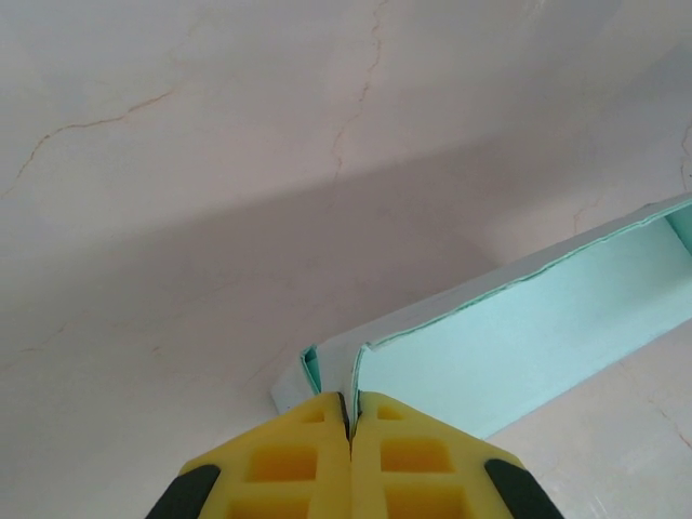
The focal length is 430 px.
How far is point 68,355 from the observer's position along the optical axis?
18.9cm

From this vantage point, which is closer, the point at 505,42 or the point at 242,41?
the point at 242,41

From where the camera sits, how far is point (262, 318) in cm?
21.4

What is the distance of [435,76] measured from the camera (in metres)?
0.302

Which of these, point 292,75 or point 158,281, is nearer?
point 158,281

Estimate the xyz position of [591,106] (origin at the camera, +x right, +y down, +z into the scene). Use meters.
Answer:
(0.192, -0.119, 0.329)

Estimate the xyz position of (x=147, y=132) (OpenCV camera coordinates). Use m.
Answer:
(-0.111, -0.071, 0.236)

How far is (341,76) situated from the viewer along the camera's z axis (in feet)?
0.925

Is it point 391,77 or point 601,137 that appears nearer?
point 391,77

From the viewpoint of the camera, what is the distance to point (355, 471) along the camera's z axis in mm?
61

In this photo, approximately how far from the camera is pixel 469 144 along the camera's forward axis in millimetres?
286

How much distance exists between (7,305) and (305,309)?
0.136m

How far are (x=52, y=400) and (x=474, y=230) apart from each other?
234 millimetres

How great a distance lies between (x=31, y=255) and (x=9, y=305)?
25 millimetres

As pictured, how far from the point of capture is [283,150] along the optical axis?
0.825ft

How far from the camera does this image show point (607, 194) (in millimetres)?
299

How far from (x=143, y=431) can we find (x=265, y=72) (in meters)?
0.215

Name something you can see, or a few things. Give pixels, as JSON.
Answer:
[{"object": "paper box", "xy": [519, 336]}]
